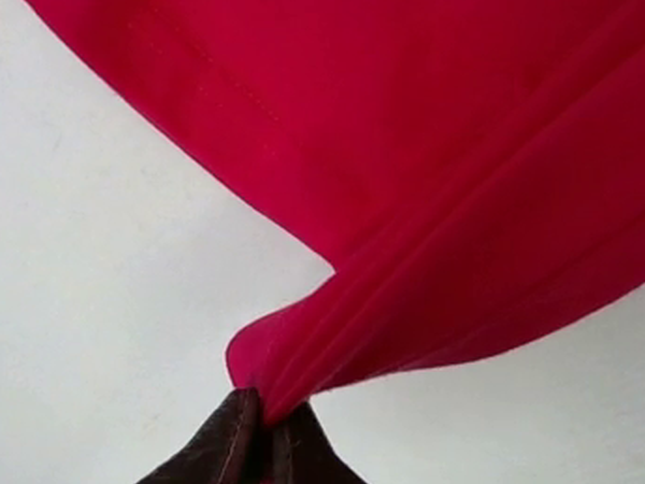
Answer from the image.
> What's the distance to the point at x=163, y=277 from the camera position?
228 mm.
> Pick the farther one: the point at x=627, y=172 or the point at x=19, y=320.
The farther one is the point at x=19, y=320.
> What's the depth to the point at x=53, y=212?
Its depth is about 231 mm.
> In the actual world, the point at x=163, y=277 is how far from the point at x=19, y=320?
Close to 71 mm.
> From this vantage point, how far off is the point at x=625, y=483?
Estimated at 206 mm.
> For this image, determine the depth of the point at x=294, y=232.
Maybe 197 mm.
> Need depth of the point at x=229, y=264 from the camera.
Roughly 217 mm from the viewpoint.
